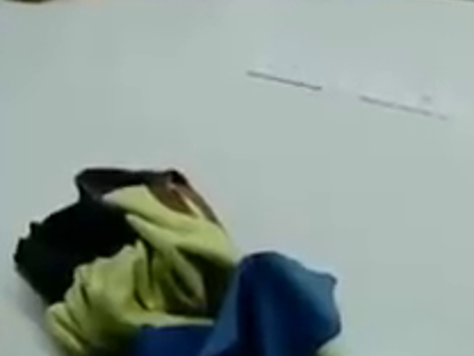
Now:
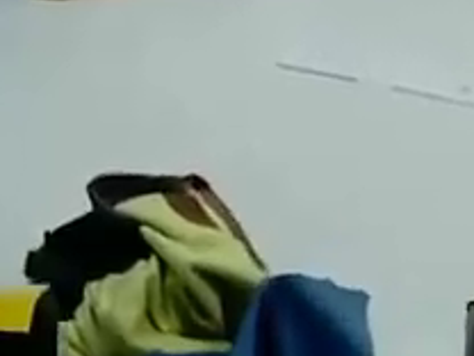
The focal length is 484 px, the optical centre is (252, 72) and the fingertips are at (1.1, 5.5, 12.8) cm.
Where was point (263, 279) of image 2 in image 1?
[241, 259]
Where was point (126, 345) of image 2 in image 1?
[117, 321]
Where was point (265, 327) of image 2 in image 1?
[246, 302]
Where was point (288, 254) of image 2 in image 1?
[258, 242]
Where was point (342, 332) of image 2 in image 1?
[313, 307]
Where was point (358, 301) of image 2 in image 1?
[326, 283]
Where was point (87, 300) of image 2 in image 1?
[78, 281]
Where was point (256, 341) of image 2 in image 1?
[238, 314]
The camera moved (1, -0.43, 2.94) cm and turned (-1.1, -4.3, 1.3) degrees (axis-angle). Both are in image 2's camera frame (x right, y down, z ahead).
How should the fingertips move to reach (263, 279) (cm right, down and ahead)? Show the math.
Match in image 1: (241, 259)
Lens distortion: too large to triangulate
Estimated depth ≈ 20.7 cm
Right of the camera ≈ 0.5 cm
Down from the camera ≈ 9.5 cm
Offset = (right, down, depth) − fingertips = (0.5, 9.5, 20.7) − (1.1, 5.5, 12.8) = (-0.6, 4.0, 7.9) cm
Between the fingers? no
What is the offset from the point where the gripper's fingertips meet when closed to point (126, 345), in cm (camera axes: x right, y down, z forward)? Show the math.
Match in image 1: (117, 321)
Lens distortion: too large to triangulate
Estimated depth ≈ 21.2 cm
Right of the camera ≈ -6.4 cm
Down from the camera ≈ 13.9 cm
Offset = (right, down, depth) − fingertips = (-6.4, 13.9, 21.2) − (1.1, 5.5, 12.8) = (-7.5, 8.4, 8.4) cm
Between the fingers? no
